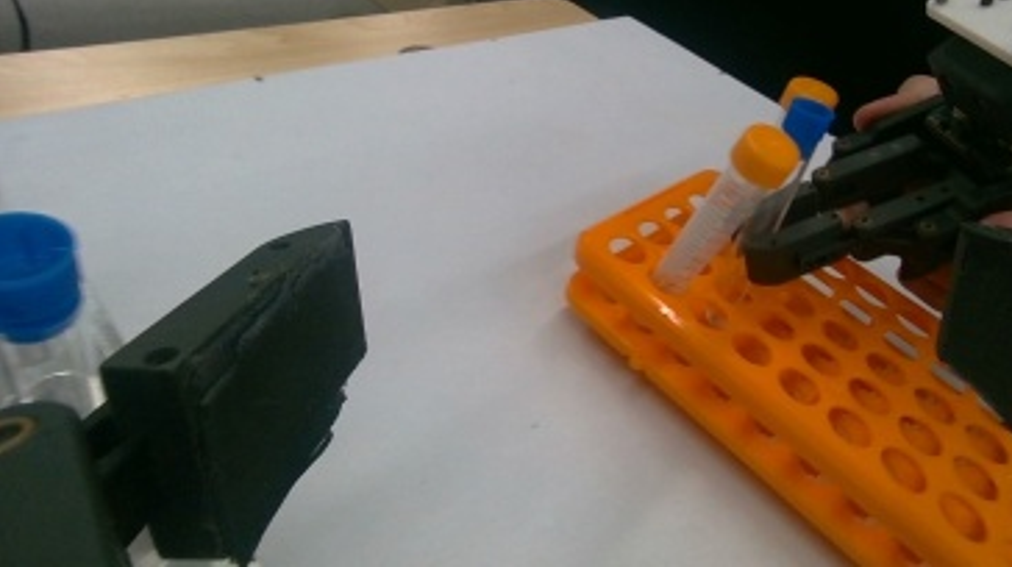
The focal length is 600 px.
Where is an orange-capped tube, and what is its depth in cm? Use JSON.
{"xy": [765, 154], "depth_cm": 19.5}
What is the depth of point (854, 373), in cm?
24.6
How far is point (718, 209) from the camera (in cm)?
21.7
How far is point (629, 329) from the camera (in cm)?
26.8
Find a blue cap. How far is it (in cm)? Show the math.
Position in the image: (34, 240)
Edges: (38, 215), (38, 340)
Size in pixels = 340 − 215 = 125 px
Physical size ≈ 2.2 cm
Distance from the camera = focal length × physical size / size in pixels = 600 × 2.2 / 125 = 10.6 cm
